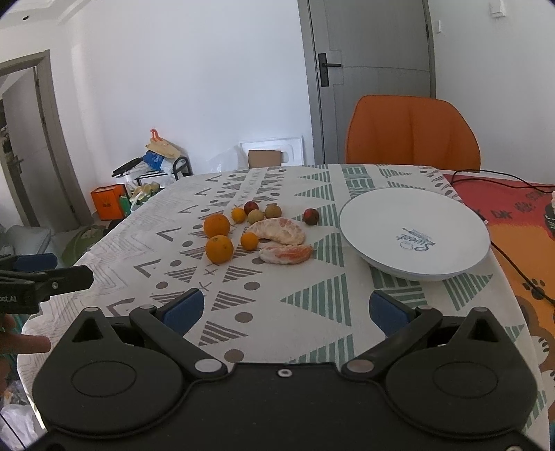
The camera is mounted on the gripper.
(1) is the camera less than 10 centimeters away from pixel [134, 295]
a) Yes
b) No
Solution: b
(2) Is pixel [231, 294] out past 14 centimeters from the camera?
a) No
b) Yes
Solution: b
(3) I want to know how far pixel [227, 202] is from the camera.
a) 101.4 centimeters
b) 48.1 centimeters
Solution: b
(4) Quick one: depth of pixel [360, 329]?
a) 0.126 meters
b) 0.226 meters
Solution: b
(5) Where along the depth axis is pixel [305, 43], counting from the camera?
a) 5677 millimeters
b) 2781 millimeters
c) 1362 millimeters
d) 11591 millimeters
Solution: c
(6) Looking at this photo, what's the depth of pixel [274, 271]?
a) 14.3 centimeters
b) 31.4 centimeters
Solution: b
